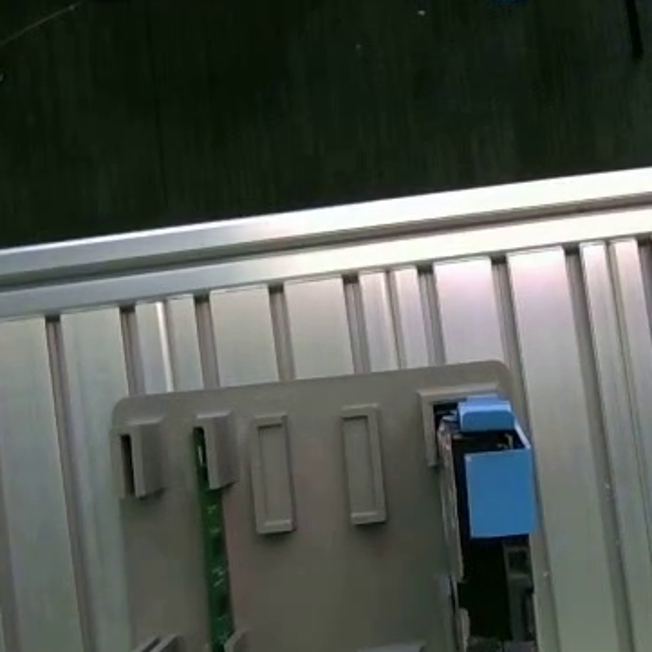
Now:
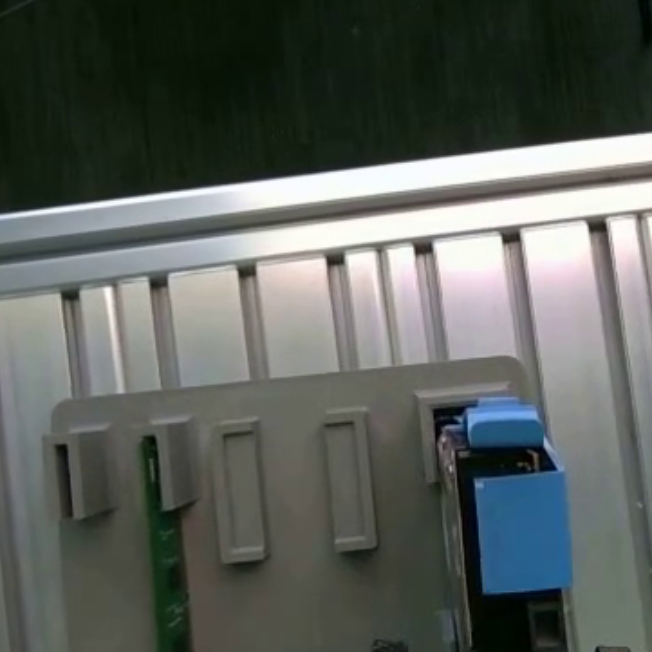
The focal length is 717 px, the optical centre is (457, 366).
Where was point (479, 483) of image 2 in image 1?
[468, 457]
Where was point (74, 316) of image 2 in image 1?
[130, 327]
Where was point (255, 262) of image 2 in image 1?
[283, 281]
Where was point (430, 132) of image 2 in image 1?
[430, 144]
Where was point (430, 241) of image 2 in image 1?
[431, 263]
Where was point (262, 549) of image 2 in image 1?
[290, 522]
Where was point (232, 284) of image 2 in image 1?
[263, 300]
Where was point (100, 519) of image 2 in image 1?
[154, 497]
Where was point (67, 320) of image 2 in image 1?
[124, 330]
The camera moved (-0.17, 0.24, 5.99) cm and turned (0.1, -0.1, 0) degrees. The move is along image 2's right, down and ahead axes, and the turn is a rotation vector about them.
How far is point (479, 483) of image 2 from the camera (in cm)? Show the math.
Same point in image 1: (468, 457)
Lens distortion: small
Without the rotation = (468, 457) rotated by (-0.1, 0.1, 0) degrees = (469, 458)
Shift in y = 458 - 483 = -25 px
Pixels from centre = 458 - 366 = 92 px
Depth = (focal length × move down - pixels from centre × move ahead) / shift = (717 × 0.24 - 92 × 5.99) / (-25) = (172.08 - 551.08) / (-25) = -379 / (-25) = 15.2 cm
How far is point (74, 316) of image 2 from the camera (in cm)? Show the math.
Same point in image 1: (130, 327)
Lens distortion: small
Without the rotation = (130, 327) rotated by (-0.1, 0.1, 0) degrees = (132, 328)
Shift in x = 132 - 74 = 58 px
Pixels from centre = 132 - 457 = -325 px
Depth = (focal length × move right - pixels from centre × move ahead) / shift = (717 × (-0.17) - (-325) × 5.99) / 58 = (-121.89 - (-1946.75)) / 58 = 1824.86 / 58 = 31.5 cm
